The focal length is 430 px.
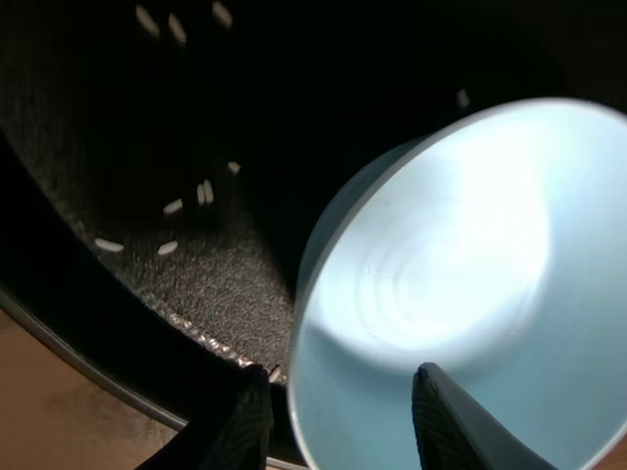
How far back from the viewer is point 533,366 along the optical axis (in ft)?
0.487

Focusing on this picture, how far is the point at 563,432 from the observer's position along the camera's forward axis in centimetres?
13.1

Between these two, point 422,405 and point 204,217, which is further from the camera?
point 204,217

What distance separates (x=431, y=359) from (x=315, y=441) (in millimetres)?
67

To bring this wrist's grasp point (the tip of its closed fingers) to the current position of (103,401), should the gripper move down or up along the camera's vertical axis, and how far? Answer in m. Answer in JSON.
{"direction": "down", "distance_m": 0.018}

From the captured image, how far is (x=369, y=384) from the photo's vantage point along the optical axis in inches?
5.61

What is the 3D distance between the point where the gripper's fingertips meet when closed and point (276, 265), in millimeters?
48

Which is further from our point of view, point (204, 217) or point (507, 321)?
point (507, 321)

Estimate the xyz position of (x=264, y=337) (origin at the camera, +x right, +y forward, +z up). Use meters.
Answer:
(-0.016, 0.139, -0.033)

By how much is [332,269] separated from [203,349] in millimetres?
47

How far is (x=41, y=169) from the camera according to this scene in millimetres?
111

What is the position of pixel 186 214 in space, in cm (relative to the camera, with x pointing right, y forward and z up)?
(-3.6, 12.2, 0.6)

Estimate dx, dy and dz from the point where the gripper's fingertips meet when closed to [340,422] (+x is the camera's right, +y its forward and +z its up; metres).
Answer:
(0.002, 0.030, -0.022)

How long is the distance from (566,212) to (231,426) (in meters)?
0.124

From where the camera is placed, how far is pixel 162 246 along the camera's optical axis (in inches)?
4.84

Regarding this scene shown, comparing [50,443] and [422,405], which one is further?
[50,443]

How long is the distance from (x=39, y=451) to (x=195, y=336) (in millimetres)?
60

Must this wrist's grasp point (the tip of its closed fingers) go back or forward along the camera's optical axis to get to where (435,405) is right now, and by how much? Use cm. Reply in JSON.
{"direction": "back", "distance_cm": 2.0}

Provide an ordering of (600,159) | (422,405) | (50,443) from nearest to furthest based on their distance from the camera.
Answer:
(422,405) < (600,159) < (50,443)

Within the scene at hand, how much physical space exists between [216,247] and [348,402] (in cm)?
6.3

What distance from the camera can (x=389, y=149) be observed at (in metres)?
0.131

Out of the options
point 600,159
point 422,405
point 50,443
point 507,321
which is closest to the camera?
point 422,405

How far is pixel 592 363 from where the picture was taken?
5.30 inches

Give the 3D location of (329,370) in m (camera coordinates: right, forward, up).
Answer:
(0.005, 0.134, -0.043)

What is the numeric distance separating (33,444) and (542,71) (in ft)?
0.659

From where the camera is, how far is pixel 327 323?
137mm

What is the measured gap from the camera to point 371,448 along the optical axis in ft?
0.420
